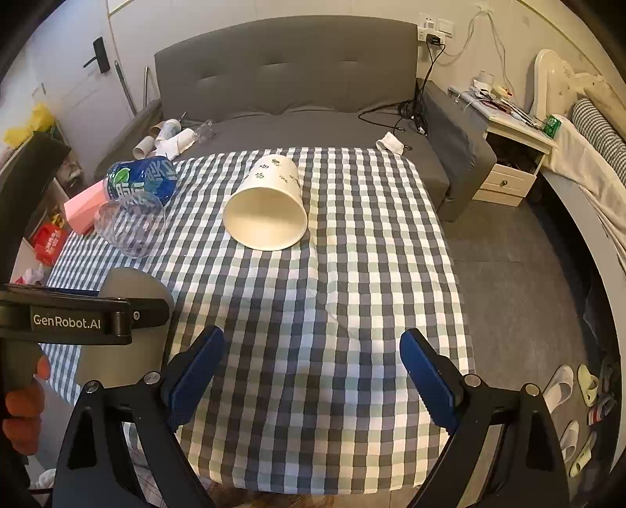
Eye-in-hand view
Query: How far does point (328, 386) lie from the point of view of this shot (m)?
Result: 0.153 m
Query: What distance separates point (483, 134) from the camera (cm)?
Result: 65.3 cm
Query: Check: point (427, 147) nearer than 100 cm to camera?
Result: yes
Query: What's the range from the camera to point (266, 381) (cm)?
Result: 15.6 cm
